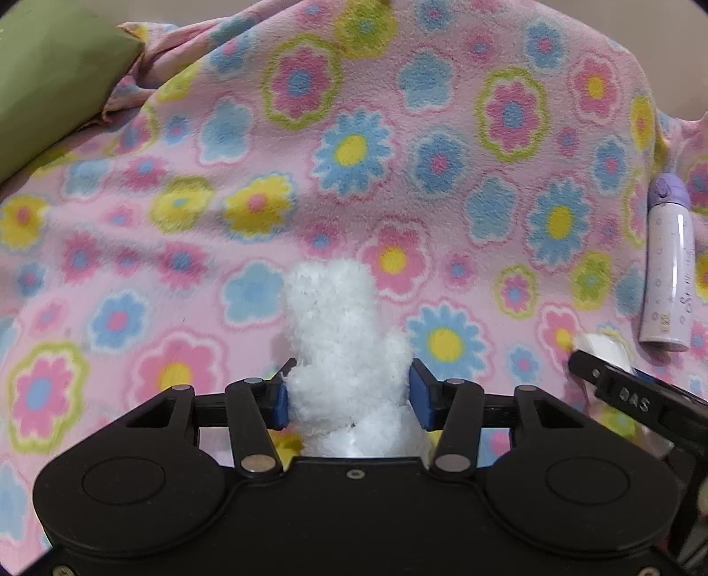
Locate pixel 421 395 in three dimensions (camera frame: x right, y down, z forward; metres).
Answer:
(0.024, 0.040, 0.118)

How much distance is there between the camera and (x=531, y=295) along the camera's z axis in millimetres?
264

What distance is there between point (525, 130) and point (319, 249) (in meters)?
0.20

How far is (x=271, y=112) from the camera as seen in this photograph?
0.797 ft

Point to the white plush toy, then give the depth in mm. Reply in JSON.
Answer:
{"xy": [343, 337], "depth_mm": 141}

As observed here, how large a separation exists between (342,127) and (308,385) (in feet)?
0.68

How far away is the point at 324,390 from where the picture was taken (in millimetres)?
126

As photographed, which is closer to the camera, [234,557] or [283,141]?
[234,557]

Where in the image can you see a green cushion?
[48, 75]

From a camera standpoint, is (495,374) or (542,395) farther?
(495,374)

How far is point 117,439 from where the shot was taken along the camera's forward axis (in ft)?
0.18

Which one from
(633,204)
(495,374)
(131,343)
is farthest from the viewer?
(633,204)

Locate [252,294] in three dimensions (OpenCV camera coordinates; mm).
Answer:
(-73, 4, 221)

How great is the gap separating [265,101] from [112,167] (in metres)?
0.15

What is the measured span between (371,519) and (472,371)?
181 mm

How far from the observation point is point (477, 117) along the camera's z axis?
0.23 metres

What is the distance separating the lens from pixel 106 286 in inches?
7.47

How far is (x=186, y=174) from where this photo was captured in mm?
244

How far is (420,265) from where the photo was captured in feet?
0.86
